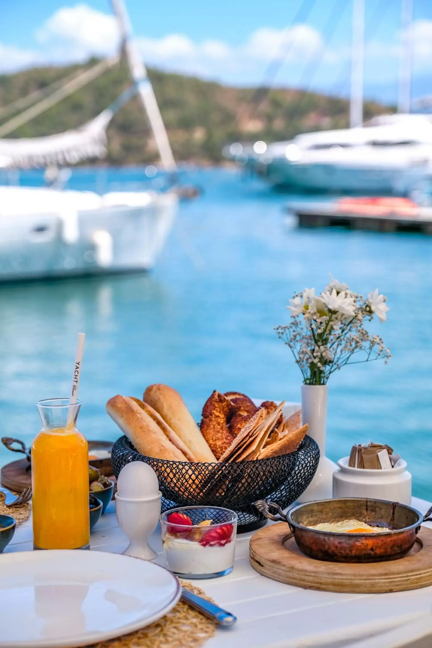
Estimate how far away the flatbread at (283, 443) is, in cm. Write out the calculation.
Opposite edges: (257, 459), (306, 432)
True span: about 6.5 cm
Span in pixels = sqrt((306 - 257)^2 + (459 - 432)^2) = 56 px
Focal length: about 1570 px
Depth = focal length * true span / span in pixels = 1570 * 6.5 / 56 = 182.2 cm
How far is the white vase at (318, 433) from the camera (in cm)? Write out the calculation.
Opposite edges: (320, 385), (316, 500)
True span: about 14.3 cm
Span in pixels = sqrt((320 - 316)^2 + (500 - 385)^2) = 115 px
Depth = focal length * true span / span in pixels = 1570 * 14.3 / 115 = 195.2 cm
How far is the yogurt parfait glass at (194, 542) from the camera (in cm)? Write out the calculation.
Opposite edges: (161, 538), (236, 538)
True span: about 7.9 cm
Span in pixels = 236 - 161 = 75 px
Depth = focal length * true span / span in pixels = 1570 * 7.9 / 75 = 165.4 cm
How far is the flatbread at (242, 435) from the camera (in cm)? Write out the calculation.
Opposite edges: (264, 408), (224, 462)
True span: about 7.6 cm
Span in pixels = sqrt((264 - 224)^2 + (462 - 408)^2) = 67 px
Depth = focal length * true span / span in pixels = 1570 * 7.6 / 67 = 178.1 cm
